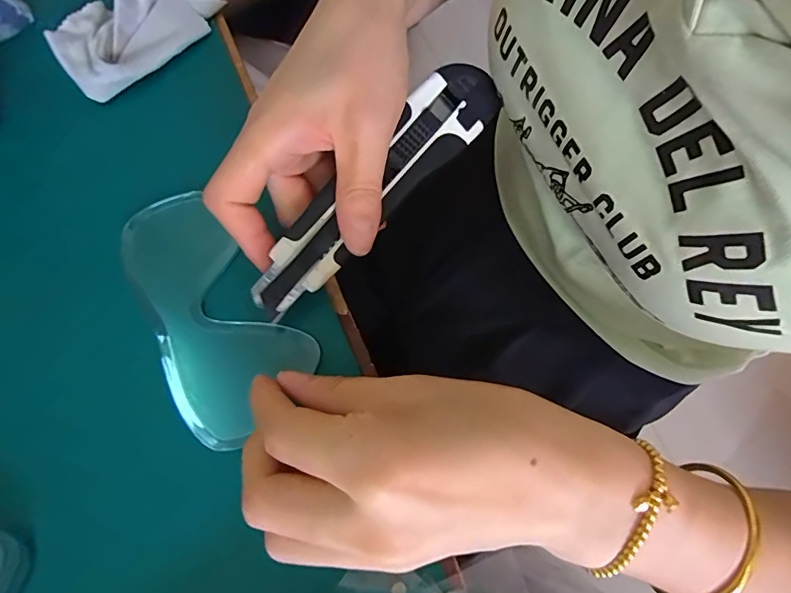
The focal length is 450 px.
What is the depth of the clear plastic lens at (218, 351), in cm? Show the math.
Edge pixels: (120, 246), (252, 415)
Real span across the line of sight ~ 10.8 cm
Span in pixels = sqrt((252 - 120)**2 + (415 - 246)**2) = 214 px
Depth = focal length * real span / span in pixels = 450 * 10.8 / 214 = 22.7 cm
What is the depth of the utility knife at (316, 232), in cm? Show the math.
Edge pixels: (252, 299), (487, 74)
Real span across the line of sight ~ 16.1 cm
Span in pixels = sqrt((487 - 252)**2 + (299 - 74)**2) = 325 px
Depth = focal length * real span / span in pixels = 450 * 16.1 / 325 = 22.3 cm
